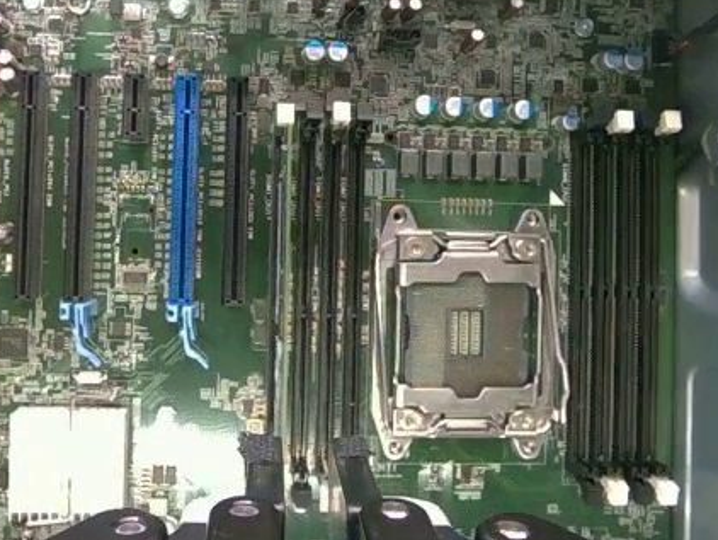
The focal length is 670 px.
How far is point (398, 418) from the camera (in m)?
0.269
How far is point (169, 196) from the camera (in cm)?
27.2
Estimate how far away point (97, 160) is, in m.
0.271
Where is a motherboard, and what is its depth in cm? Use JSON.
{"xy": [305, 212], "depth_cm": 27.3}
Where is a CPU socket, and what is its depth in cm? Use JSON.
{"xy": [468, 361], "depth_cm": 27.3}
